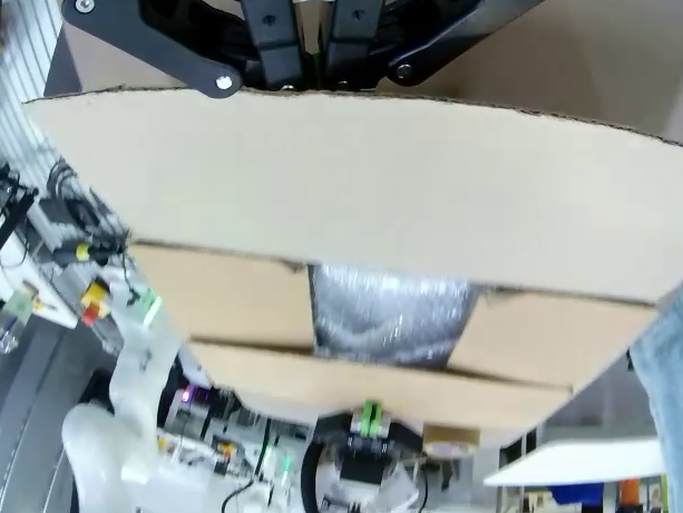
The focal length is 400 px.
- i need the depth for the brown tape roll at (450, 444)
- 63.9 cm
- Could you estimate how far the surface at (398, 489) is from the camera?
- 47.7 cm
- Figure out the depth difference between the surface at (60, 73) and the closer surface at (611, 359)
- 15.8 cm
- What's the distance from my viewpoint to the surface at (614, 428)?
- 82.3 cm
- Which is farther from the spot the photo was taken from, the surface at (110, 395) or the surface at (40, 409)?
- the surface at (40, 409)
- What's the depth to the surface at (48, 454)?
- 268.8 cm
